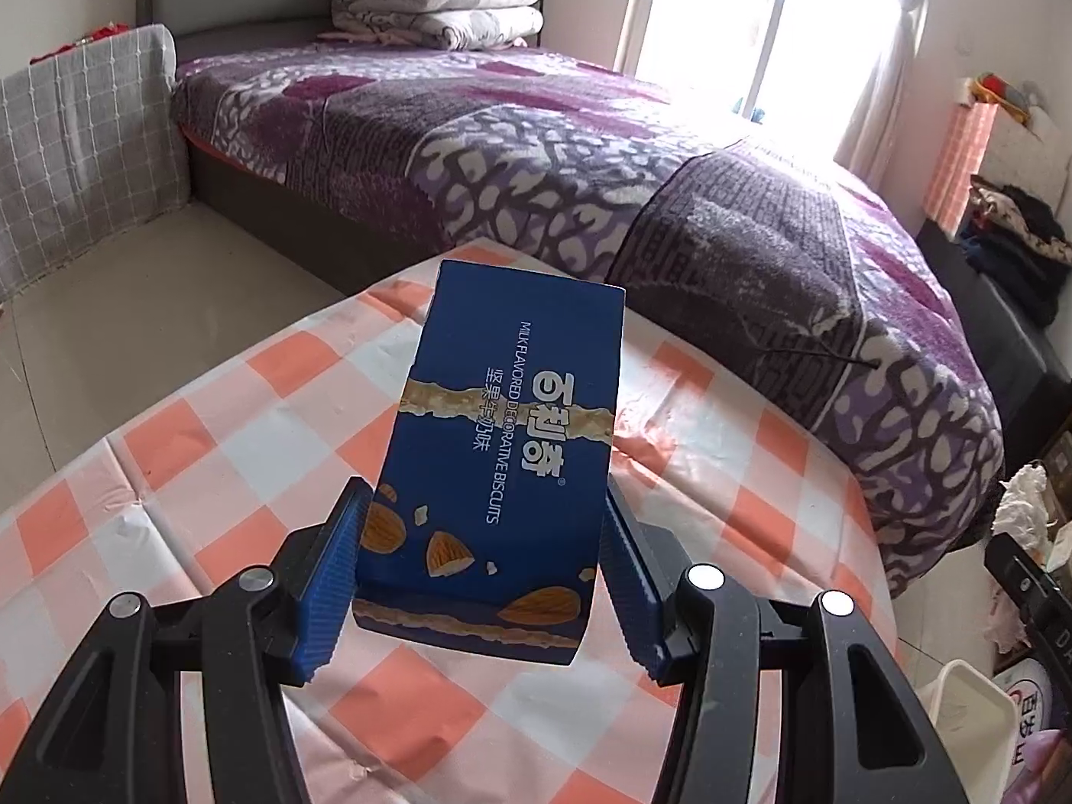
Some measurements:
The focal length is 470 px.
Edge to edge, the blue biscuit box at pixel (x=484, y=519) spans 5.2cm.
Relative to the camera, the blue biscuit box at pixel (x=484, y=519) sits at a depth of 10.2cm.
